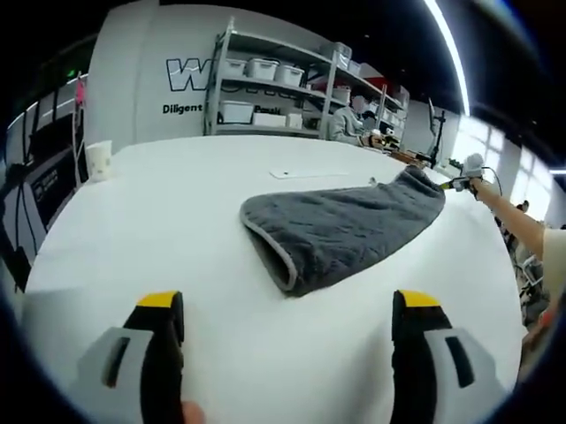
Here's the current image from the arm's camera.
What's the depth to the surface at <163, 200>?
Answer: The estimated depth of the surface at <163, 200> from the camera is 23.3 cm.
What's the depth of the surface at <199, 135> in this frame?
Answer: Along the camera's viewing axis, the surface at <199, 135> is 214.1 cm out.
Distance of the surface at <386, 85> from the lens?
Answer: Along the camera's viewing axis, the surface at <386, 85> is 356.1 cm out.
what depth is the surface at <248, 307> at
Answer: The surface at <248, 307> has a depth from the camera of 12.3 cm.
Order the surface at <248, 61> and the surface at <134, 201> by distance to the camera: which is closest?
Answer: Measured from the camera, the closer of the surface at <248, 61> and the surface at <134, 201> is the surface at <134, 201>.
